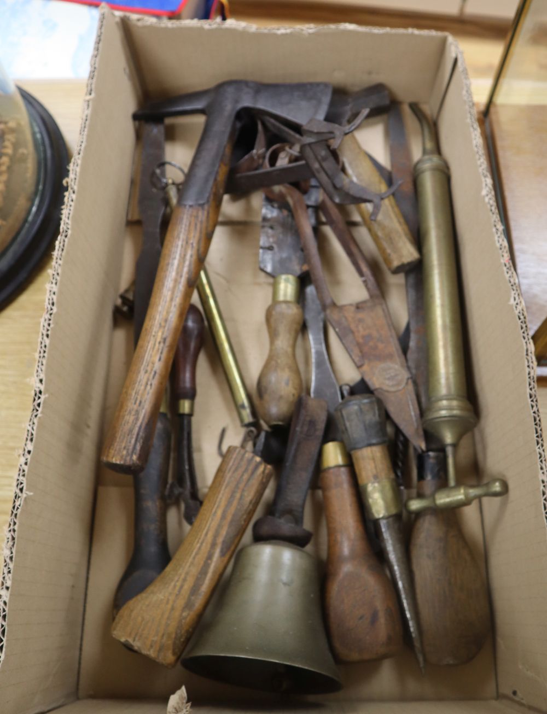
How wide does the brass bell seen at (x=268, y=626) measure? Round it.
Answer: approximately 10 cm
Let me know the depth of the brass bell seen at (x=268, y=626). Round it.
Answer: approximately 62 cm
